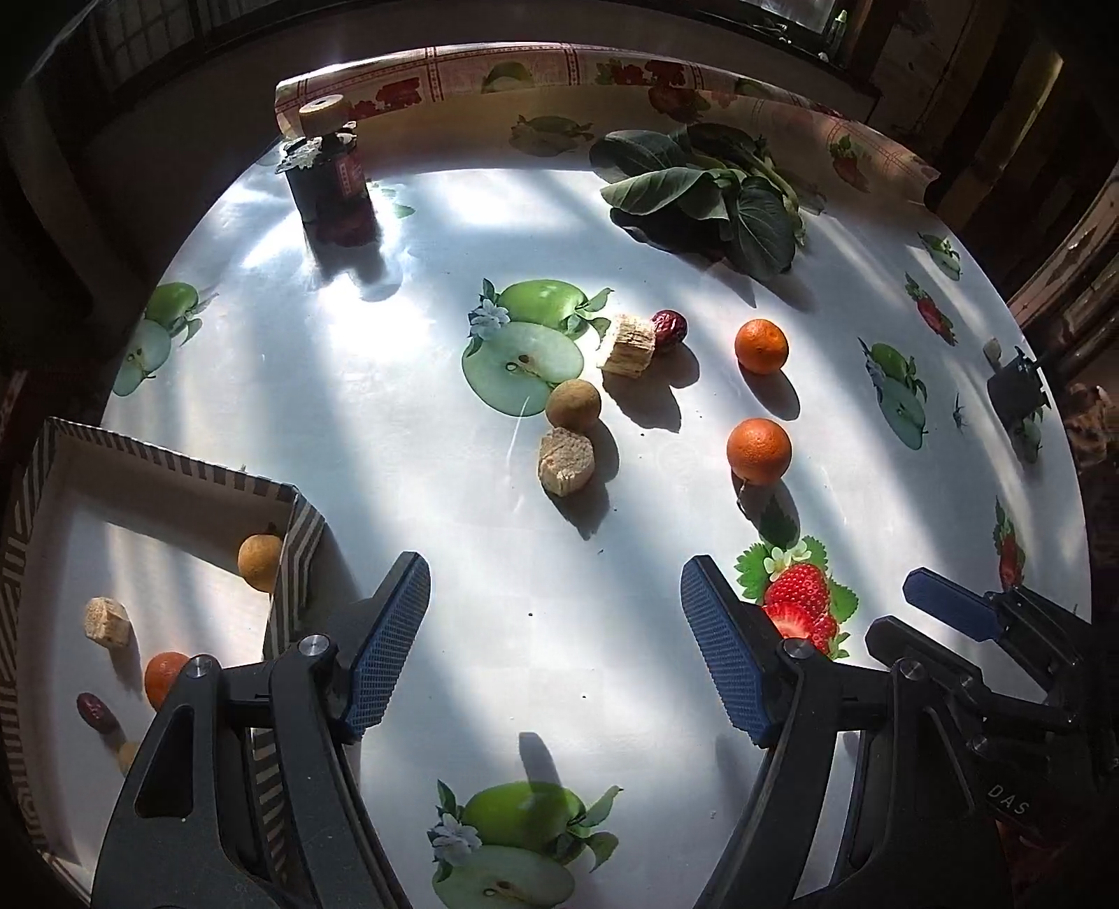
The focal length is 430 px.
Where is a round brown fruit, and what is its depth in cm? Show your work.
Pixel: (572, 404)
Opposite edges: (549, 397), (600, 413)
Span in pixels = √((600 − 549)² + (413 − 397)²) = 53 px
True span ≈ 2.4 cm
Depth = focal length × true span / span in pixels = 430 × 2.4 / 53 = 19.5 cm
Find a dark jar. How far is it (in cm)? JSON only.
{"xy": [329, 186], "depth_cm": 22.6}
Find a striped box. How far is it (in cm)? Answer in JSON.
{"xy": [298, 539], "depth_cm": 14.3}
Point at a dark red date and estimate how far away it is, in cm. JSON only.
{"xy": [670, 327], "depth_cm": 20.9}
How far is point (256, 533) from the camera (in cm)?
16.3
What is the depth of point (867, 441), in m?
0.22
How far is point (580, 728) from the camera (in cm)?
15.0
